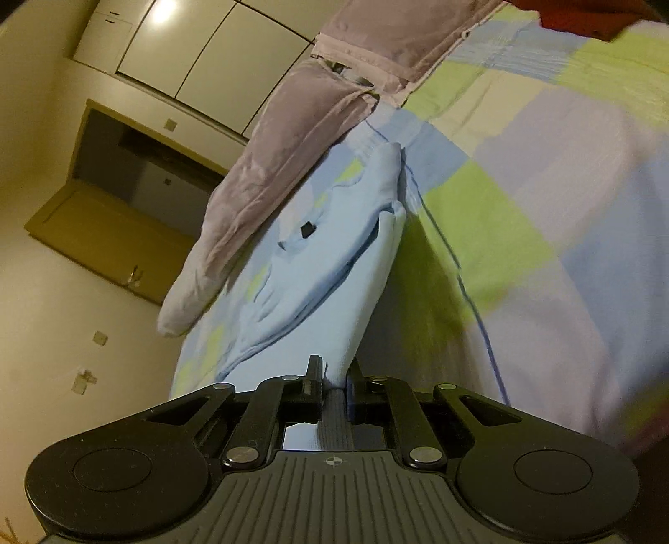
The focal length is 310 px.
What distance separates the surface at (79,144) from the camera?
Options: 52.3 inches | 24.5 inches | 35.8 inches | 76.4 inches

76.4 inches

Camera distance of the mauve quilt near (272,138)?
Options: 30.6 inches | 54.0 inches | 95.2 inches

30.6 inches

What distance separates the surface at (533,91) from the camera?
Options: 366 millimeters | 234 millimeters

234 millimeters

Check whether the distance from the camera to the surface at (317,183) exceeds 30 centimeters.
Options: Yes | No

Yes

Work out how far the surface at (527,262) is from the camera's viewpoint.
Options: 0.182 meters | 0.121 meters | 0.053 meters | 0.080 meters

0.182 meters

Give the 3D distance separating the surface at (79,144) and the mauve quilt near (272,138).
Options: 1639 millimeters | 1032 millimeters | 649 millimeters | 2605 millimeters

2605 millimeters

